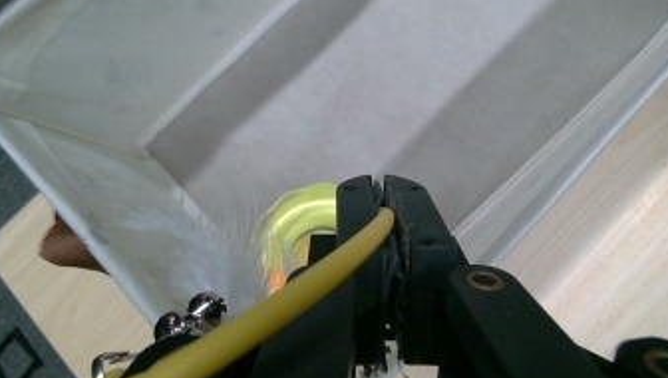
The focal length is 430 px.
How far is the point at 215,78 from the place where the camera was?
422mm

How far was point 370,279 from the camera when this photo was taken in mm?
84

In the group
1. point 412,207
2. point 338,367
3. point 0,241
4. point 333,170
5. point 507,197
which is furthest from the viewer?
point 0,241

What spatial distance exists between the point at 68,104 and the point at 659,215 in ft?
1.58

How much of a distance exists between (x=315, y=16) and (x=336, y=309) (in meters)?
0.40

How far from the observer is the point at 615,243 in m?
0.36

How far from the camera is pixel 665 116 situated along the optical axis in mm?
376

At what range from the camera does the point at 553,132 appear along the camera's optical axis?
376mm

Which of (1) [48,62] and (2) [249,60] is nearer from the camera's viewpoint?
(1) [48,62]

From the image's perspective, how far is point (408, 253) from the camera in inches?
3.26

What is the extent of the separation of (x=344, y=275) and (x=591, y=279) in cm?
36.6

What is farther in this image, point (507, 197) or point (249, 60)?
point (249, 60)

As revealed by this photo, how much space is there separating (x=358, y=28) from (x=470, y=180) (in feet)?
0.58

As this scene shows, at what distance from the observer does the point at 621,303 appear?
357mm

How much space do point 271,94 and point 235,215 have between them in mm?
120

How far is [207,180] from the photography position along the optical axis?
16.08 inches

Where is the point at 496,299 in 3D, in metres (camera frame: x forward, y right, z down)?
(0.068, 0.026, 0.018)

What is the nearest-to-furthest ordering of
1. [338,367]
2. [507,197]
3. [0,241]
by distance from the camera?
1. [338,367]
2. [507,197]
3. [0,241]

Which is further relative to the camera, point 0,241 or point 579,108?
point 0,241

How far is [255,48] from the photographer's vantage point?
42.3 cm

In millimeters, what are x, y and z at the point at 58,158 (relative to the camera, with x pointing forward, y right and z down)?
(258, -164, -18)

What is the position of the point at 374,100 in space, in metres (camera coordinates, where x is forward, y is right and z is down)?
(0.403, 0.038, -0.082)

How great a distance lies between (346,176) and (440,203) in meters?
0.09
